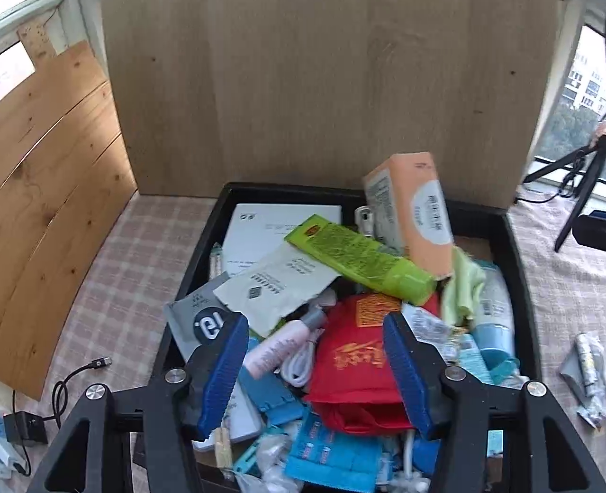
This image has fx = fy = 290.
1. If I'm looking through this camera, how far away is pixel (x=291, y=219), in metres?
approximately 0.315 m
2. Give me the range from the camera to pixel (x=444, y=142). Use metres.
approximately 0.278 m
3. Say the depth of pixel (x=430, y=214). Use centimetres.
approximately 22.2 cm
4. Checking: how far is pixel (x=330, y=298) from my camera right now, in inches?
approximately 9.9 in
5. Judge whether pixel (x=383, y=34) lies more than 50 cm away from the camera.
no
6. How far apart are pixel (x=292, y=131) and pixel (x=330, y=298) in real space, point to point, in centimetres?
approximately 18.8 cm
